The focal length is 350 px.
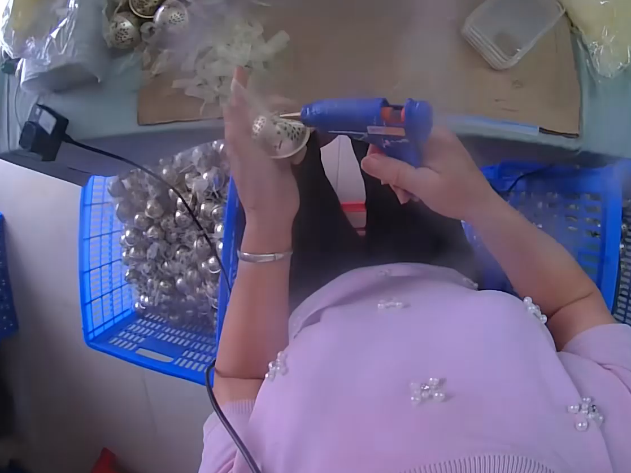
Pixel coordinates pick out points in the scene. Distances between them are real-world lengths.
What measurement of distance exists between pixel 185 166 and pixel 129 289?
53.7cm

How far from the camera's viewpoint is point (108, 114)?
0.39 meters

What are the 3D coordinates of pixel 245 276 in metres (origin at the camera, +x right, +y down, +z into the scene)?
(-0.070, 0.040, 0.346)

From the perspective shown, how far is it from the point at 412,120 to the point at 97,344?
1039 mm

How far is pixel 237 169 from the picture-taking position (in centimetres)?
30.6

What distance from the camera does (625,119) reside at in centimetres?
34.5

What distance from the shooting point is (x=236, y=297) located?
1.154ft

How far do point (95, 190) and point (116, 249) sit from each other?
22.4cm

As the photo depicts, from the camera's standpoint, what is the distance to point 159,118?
0.40 m

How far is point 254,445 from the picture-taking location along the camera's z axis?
22.3 cm

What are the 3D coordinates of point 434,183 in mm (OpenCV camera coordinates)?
(94, -42, 262)

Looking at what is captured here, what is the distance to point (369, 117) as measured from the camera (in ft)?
0.77

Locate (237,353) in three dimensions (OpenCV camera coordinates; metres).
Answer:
(-0.085, 0.124, 0.351)

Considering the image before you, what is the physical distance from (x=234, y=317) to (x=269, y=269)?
0.07 m

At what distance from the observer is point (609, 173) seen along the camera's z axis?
1.149ft

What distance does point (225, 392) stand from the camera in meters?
0.34

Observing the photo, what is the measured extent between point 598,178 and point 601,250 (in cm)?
10.8
